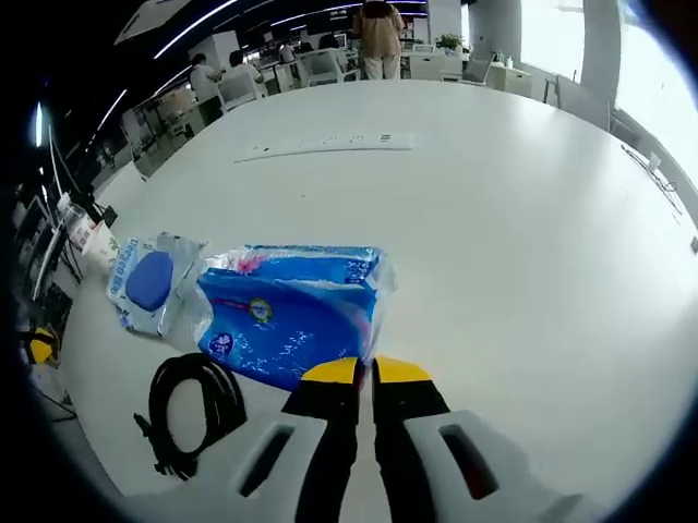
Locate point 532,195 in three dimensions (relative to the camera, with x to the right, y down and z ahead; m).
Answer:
(0.206, -0.070, 0.212)

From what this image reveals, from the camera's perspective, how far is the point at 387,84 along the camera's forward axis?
61.0cm

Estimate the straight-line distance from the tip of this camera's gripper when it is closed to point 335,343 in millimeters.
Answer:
26

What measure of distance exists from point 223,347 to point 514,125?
0.585 meters

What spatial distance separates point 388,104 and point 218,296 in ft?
1.656

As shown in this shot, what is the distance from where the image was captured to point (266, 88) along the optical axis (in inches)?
107.66

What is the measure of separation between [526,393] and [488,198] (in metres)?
0.190

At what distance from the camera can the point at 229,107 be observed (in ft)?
5.524

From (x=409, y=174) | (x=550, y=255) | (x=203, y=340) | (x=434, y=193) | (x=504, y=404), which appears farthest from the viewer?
(x=409, y=174)

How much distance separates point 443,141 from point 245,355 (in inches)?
13.99

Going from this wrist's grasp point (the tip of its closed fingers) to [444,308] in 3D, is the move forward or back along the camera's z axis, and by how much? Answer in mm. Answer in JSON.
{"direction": "forward", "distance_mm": 22}

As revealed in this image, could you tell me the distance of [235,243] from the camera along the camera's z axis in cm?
21.4

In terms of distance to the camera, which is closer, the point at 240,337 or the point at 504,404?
the point at 504,404

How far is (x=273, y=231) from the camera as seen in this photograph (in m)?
0.216

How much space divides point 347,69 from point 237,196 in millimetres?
2577

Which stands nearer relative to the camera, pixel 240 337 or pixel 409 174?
pixel 240 337

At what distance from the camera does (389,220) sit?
0.207 m

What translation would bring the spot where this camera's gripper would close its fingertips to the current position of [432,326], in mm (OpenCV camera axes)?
(37, -7, 15)

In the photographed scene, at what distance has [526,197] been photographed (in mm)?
210

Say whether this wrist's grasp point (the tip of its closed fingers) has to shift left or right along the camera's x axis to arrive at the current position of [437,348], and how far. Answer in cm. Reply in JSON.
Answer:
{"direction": "right", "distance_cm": 3.9}

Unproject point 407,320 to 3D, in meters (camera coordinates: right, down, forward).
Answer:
(0.032, 0.045, 0.148)

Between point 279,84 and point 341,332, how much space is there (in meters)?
4.032

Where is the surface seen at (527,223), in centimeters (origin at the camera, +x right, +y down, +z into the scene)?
(16.9, -3.1, 18.6)

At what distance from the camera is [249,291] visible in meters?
0.141

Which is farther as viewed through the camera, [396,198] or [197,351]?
[396,198]

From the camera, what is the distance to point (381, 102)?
1.473ft

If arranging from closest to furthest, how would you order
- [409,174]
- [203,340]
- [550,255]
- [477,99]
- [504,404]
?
1. [504,404]
2. [203,340]
3. [550,255]
4. [409,174]
5. [477,99]
